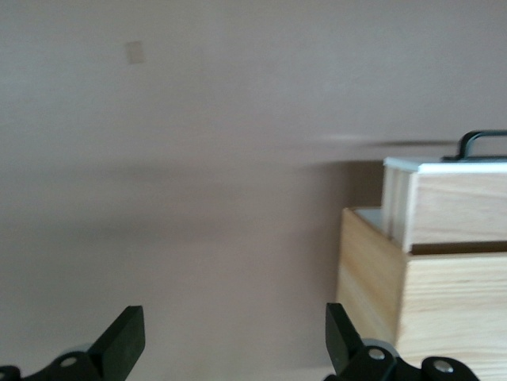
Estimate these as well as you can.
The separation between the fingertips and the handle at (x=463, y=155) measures 13.9 in.
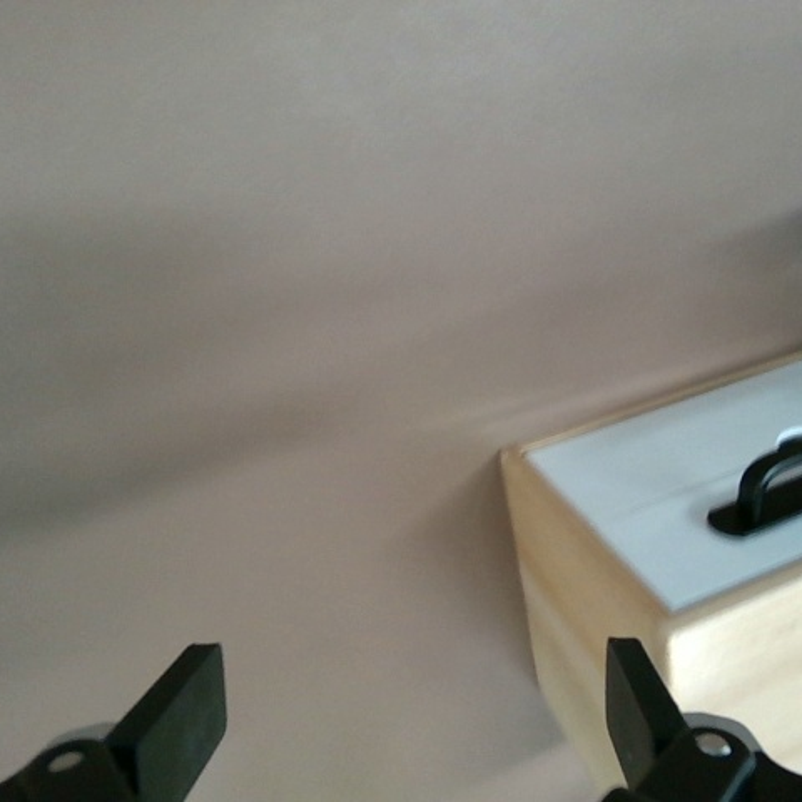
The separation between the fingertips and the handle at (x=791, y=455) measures 10.8 in.
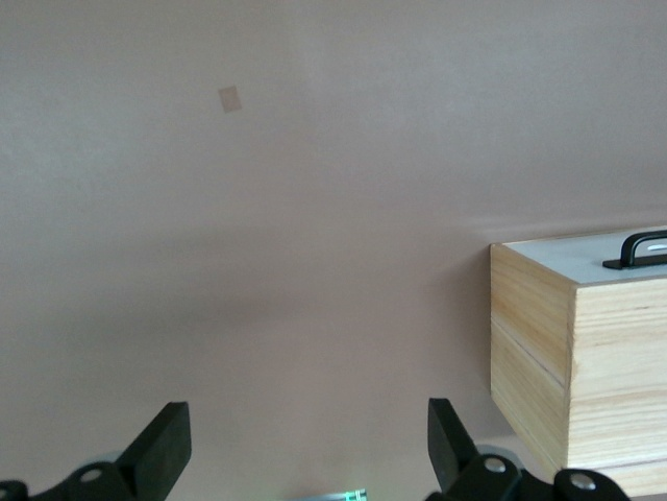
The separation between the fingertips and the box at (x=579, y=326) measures 13.6 in.
